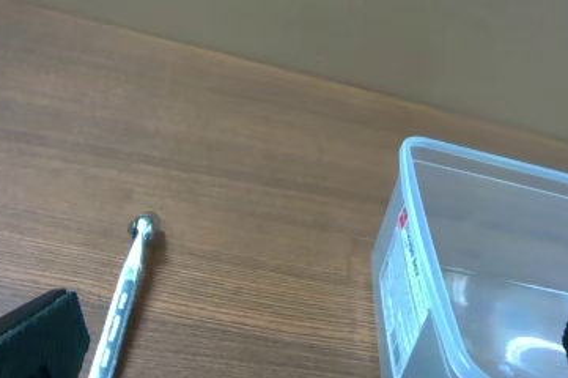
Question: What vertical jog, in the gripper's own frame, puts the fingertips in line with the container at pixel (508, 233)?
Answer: down: 15.7 cm

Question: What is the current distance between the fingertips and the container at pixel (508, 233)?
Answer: 30.9 cm

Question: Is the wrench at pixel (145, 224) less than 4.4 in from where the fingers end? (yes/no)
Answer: no

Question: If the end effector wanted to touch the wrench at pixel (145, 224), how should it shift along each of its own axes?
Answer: left: 11.4 cm, down: 11.5 cm, forward: 18.6 cm

